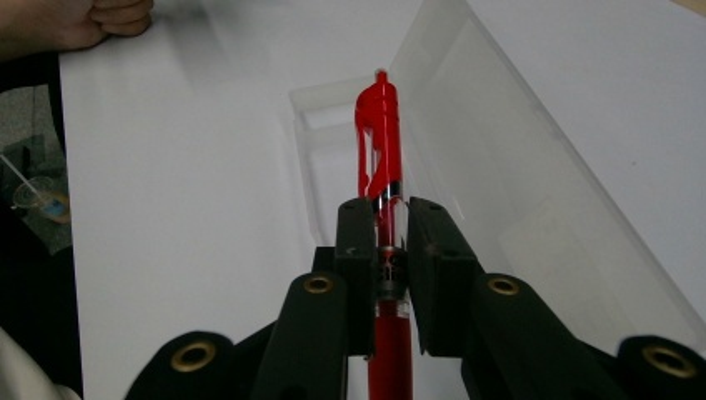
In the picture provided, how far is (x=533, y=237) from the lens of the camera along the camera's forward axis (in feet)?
0.487

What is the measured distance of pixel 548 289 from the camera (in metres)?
0.140

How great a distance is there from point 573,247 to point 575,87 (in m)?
0.191

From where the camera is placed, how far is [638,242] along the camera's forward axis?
0.632 feet

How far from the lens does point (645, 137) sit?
0.782ft

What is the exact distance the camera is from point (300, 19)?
34.3cm

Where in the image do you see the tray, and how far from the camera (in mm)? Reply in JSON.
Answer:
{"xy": [320, 159], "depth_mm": 245}

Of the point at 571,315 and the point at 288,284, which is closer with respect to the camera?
the point at 571,315

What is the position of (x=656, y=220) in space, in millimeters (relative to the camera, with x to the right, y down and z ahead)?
(174, 12, 205)

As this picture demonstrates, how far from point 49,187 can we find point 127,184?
3.652 ft

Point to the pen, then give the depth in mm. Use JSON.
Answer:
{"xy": [380, 142], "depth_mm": 106}

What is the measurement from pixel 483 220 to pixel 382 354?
11.9cm

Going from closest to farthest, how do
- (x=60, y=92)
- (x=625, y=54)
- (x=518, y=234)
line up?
1. (x=518, y=234)
2. (x=625, y=54)
3. (x=60, y=92)

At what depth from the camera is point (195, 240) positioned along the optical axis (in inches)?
8.52

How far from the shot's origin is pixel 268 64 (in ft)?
1.007

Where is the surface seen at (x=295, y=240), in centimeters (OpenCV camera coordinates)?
(-3.3, 2.4, 21.2)

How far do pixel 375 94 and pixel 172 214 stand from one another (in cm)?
17.0

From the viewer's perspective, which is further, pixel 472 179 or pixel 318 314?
pixel 472 179

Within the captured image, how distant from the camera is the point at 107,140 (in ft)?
0.876
